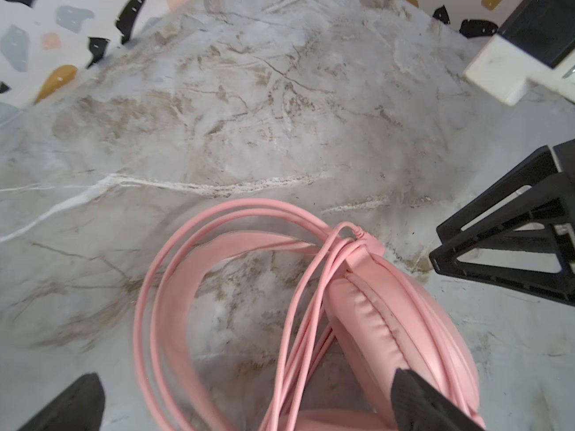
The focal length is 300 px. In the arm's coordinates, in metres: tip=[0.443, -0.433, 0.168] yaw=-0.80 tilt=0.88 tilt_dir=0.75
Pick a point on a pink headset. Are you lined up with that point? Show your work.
Pink headset: pixel (391, 328)
Going straight down, the gripper lands at: (241, 375)
Gap right in the image ≈ 0.078 m
Gap up in the image ≈ 0.023 m
Image right, in the arm's axes = (cos(yaw), sin(yaw)) = (cos(-0.80), sin(-0.80)) = (0.697, -0.717)
Image up, in the arm's axes = (-sin(yaw), cos(yaw)) = (0.717, 0.697)
Move = gap right × image right + gap up × image up = 0.078 × (0.697, -0.717) + 0.023 × (0.717, 0.697) = (0.071, -0.040) m
Goal = tip + move = (0.443, -0.433) + (0.071, -0.040) = (0.514, -0.473) m
Distance to move = √(0.071² + (-0.040)²) = 0.081 m
Lined up (within 0.02 m)? 0.081 ≥ 0.02, so no
